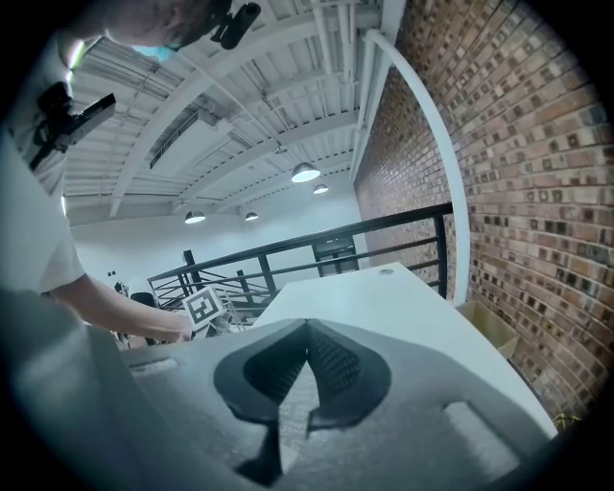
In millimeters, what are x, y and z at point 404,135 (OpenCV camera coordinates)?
(1001, -1182, 1146)

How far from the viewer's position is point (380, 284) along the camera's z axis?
1.703 ft

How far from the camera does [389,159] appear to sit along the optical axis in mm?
1748

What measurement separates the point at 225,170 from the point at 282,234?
3.193m

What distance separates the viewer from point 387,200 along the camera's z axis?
2.360 meters

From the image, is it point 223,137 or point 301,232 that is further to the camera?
point 301,232

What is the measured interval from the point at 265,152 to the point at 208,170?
1533mm

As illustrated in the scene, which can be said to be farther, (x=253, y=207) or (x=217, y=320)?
(x=253, y=207)

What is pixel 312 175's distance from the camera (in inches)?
93.15

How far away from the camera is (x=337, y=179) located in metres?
5.022

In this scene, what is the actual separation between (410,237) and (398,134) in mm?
1308

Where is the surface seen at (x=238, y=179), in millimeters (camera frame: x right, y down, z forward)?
(-2150, -2060, 3928)

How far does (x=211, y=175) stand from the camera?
2.905 metres

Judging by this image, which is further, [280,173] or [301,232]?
[301,232]

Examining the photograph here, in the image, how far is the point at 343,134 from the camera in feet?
9.663

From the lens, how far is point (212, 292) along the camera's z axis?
252 millimetres

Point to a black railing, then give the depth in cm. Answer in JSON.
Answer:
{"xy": [318, 250], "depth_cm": 645.9}

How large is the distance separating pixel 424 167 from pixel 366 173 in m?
2.376
